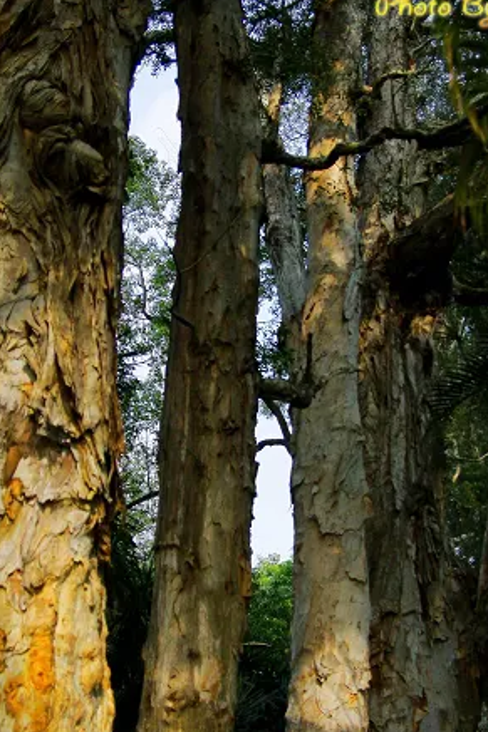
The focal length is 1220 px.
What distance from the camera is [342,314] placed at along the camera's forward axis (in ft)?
29.4

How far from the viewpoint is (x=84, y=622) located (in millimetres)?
3438

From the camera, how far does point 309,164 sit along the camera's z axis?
8012 mm

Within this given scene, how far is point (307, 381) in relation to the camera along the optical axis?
8736 millimetres

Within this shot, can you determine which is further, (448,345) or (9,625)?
(448,345)

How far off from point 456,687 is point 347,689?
4.47 meters

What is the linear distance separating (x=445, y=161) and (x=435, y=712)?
535 centimetres

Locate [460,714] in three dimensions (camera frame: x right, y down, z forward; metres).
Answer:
(2.24, 3.60, 12.54)

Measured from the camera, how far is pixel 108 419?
3750 millimetres

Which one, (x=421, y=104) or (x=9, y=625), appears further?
(x=421, y=104)

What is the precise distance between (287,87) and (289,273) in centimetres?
173

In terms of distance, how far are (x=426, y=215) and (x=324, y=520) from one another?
3062mm

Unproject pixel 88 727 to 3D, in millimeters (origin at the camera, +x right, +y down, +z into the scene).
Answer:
(-430, 998, 3340)

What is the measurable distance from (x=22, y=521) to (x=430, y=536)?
7416mm

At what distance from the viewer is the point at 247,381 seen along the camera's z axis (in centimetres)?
686

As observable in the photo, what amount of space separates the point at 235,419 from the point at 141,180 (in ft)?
41.9

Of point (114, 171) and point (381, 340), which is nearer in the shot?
point (114, 171)

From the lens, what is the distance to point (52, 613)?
11.0 ft

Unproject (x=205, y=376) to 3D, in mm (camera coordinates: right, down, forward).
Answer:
(-214, 56, 6806)

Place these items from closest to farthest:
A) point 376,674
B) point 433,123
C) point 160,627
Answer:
point 160,627 < point 376,674 < point 433,123

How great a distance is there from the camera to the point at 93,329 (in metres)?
3.81

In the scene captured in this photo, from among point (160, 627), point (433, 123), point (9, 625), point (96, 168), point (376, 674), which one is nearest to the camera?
point (9, 625)

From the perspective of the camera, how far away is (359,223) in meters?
10.9
